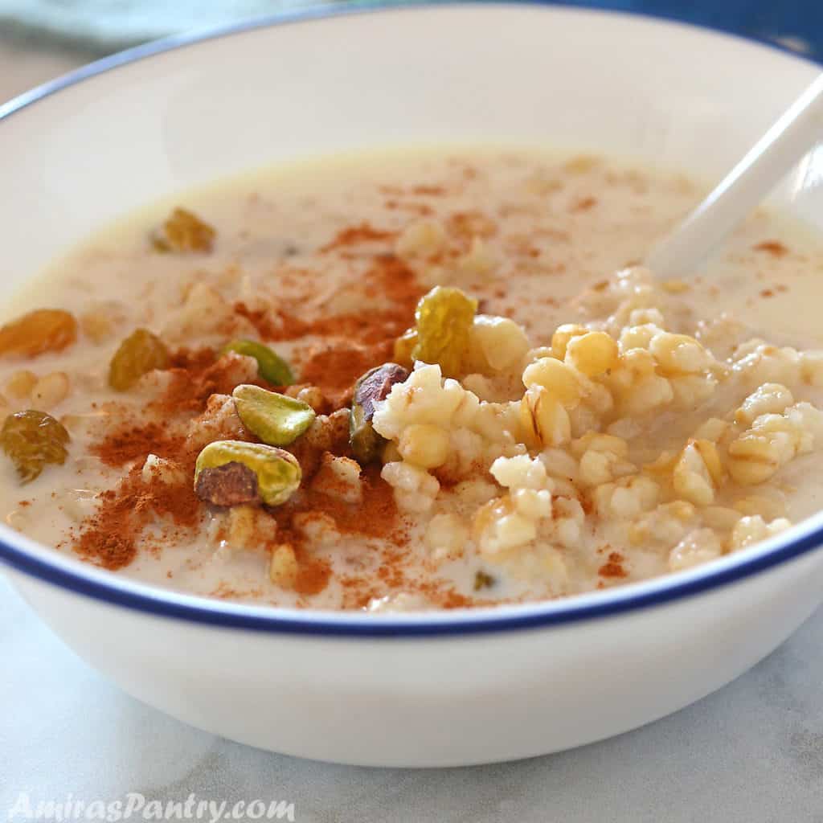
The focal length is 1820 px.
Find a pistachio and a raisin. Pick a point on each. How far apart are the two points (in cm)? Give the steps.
Pistachio: at (245, 474), depth ≈ 26.1 cm
Raisin: at (444, 329), depth ≈ 29.0 cm
Offset in the image plane ≈ 3.6 cm
Depth offset = 29.0 - 26.1 = 2.9 cm
Total distance = √(offset in the image plane² + depth offset²) = √(3.6² + 2.9²) = 4.6 cm
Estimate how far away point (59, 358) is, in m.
0.314
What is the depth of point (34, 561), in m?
0.225
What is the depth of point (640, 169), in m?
0.377
